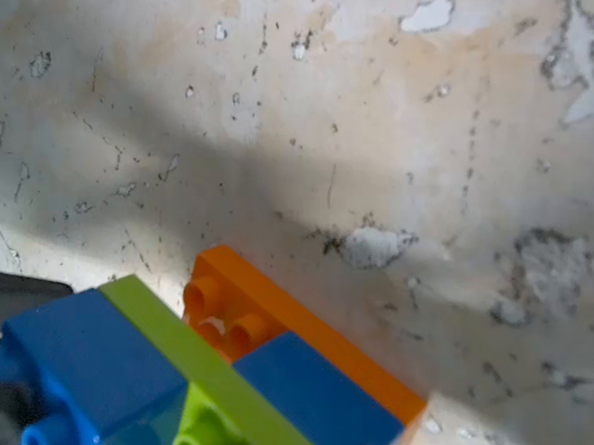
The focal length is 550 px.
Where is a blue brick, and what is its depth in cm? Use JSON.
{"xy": [108, 388], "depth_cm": 9.5}
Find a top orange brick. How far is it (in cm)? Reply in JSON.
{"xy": [239, 310], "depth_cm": 12.5}
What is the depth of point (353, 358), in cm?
11.5
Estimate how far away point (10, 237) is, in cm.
21.4
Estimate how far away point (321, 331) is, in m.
0.120
